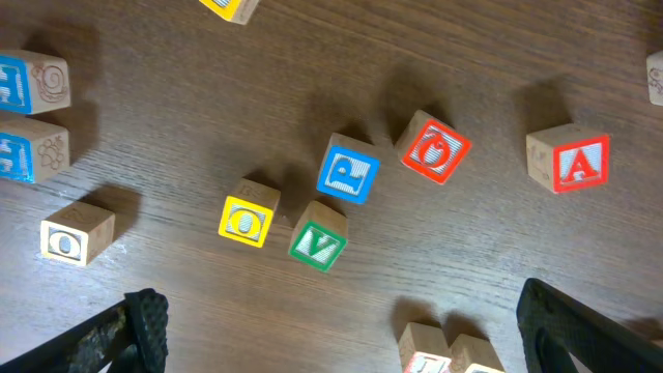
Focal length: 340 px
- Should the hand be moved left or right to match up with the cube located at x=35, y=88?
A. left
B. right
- A. left
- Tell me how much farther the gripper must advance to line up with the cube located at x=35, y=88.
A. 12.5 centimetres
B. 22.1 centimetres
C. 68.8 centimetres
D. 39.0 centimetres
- A. 12.5 centimetres
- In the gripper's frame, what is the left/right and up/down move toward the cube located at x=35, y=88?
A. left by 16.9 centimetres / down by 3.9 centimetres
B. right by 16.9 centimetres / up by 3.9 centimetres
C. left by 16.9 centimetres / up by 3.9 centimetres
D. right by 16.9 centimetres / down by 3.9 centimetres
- C. left by 16.9 centimetres / up by 3.9 centimetres
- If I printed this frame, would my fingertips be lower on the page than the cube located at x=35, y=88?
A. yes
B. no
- A. yes
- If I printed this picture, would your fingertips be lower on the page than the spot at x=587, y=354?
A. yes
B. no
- B. no
